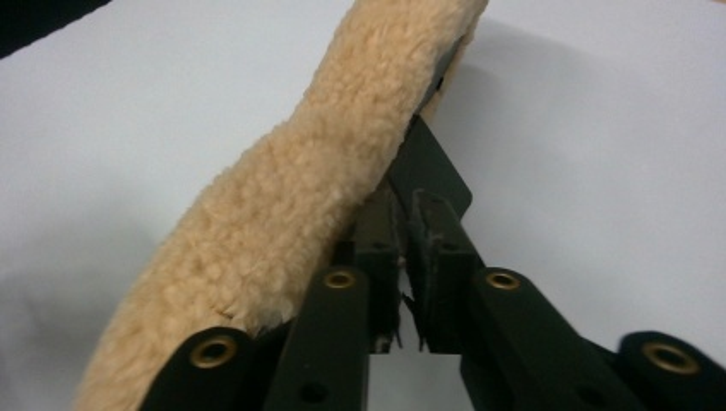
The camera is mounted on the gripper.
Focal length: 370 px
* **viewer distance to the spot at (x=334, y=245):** 0.090 m
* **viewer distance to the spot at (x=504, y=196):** 0.210 m
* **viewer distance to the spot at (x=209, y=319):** 0.074 m
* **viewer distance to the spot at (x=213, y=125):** 0.270 m
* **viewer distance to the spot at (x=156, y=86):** 0.304 m
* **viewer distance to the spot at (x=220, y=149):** 0.257 m
